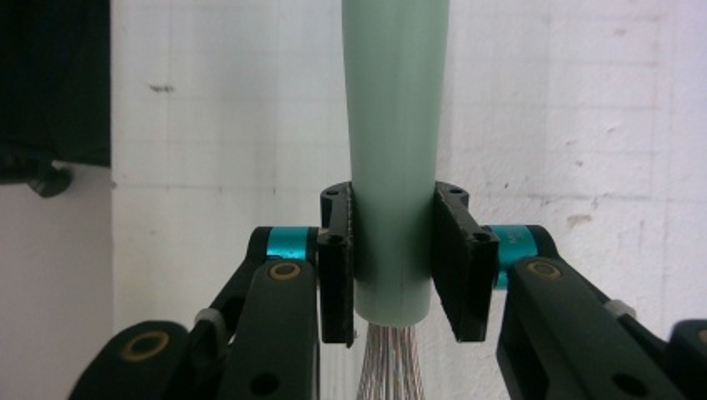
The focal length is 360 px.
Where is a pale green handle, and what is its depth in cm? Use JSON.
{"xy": [394, 29], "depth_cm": 7.8}
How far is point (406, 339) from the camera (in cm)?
10.6
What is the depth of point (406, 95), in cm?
8.3
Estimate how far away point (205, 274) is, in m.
0.159
